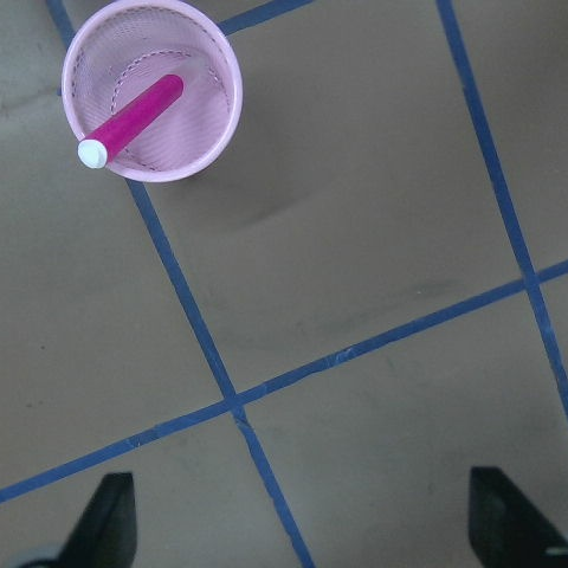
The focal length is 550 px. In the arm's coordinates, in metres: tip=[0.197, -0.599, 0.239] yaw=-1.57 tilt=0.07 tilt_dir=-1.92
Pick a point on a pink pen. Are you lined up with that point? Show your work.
Pink pen: at (109, 139)
Where the gripper would land: (253, 318)
Error right in the image ≈ -0.075 m
Error up in the image ≈ 0.115 m
Image right, in the arm's axes = (cos(yaw), sin(yaw)) = (cos(-1.57), sin(-1.57)) = (0.001, -1.000)
Image up, in the arm's axes = (-sin(yaw), cos(yaw)) = (1.000, 0.001)
Move = error right * image right + error up * image up = -0.075 * (0.001, -1.000) + 0.115 * (1.000, 0.001) = (0.115, 0.075) m
New position = tip + move = (0.197, -0.599) + (0.115, 0.075) = (0.312, -0.524) m
Length of the move = sqrt(0.115^2 + 0.075^2) = 0.137 m
Lined up (within 0.02 m)? 0.137 >= 0.02, so no
